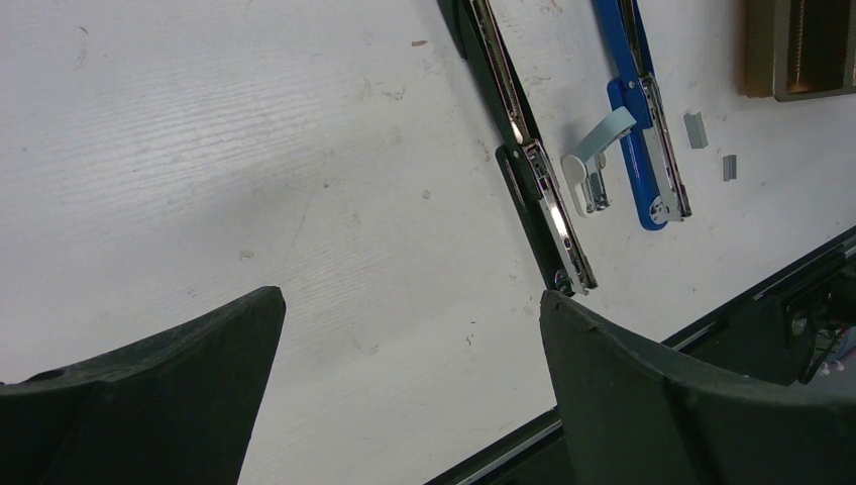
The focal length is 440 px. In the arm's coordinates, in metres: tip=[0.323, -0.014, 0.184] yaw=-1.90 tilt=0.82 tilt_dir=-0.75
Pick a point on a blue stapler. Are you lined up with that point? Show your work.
Blue stapler: at (661, 197)
Where the gripper would land, going straight down: (321, 235)
Offset right in the image ≈ 0.313 m
Offset up in the image ≈ 0.024 m
Image right, in the arm's axes = (cos(yaw), sin(yaw)) = (cos(-1.90), sin(-1.90)) = (-0.323, -0.946)
Image up, in the arm's axes = (-sin(yaw), cos(yaw)) = (0.946, -0.323)
Move = offset right × image right + offset up × image up = 0.313 × (-0.323, -0.946) + 0.024 × (0.946, -0.323) = (-0.078, -0.304) m
Goal = tip + move = (0.323, -0.014) + (-0.078, -0.304) = (0.245, -0.318) m
Distance to move = √((-0.078)² + (-0.304)²) = 0.314 m
Lined up (within 0.02 m)? 0.314 ≥ 0.02, so no
